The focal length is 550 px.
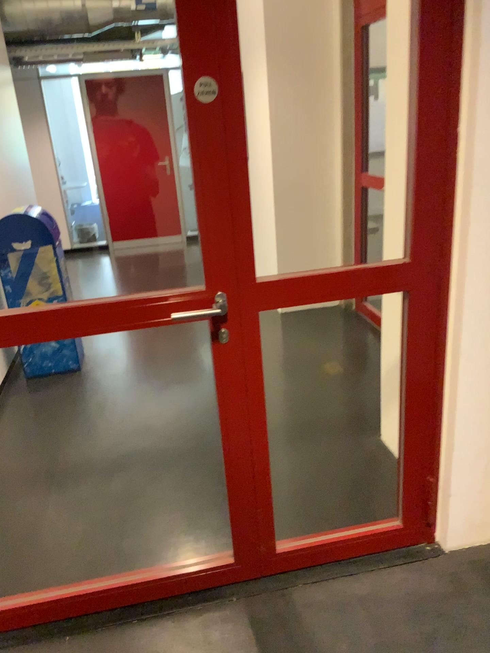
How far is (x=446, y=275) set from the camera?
5.52ft

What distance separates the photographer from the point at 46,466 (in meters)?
2.71

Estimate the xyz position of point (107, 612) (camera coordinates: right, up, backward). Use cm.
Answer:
(-46, -99, -185)

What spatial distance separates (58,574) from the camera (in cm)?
204

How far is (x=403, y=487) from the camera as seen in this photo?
6.47 feet

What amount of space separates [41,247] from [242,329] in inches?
95.2

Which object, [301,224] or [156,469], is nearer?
[156,469]

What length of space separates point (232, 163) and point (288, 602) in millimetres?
1433

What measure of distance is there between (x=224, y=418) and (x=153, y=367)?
209cm

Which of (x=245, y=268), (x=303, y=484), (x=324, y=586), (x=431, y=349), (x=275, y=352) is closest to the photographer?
(x=245, y=268)

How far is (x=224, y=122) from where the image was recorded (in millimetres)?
1403

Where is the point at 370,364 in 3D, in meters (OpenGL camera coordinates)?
(0.81, -0.29, -3.52)

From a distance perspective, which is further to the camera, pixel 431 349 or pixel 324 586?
pixel 324 586

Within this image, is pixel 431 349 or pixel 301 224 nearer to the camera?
pixel 431 349

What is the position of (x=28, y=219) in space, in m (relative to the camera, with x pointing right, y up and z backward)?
(-1.39, 0.65, -3.53)

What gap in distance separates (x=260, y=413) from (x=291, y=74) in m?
3.05

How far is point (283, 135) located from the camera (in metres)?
4.10

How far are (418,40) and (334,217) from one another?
2862mm

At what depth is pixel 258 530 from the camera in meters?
1.89

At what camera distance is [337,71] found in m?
3.92

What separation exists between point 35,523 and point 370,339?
2488 mm

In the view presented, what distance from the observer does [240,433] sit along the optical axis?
68.7 inches

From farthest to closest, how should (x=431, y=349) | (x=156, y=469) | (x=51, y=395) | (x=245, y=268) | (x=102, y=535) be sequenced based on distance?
(x=51, y=395)
(x=156, y=469)
(x=102, y=535)
(x=431, y=349)
(x=245, y=268)
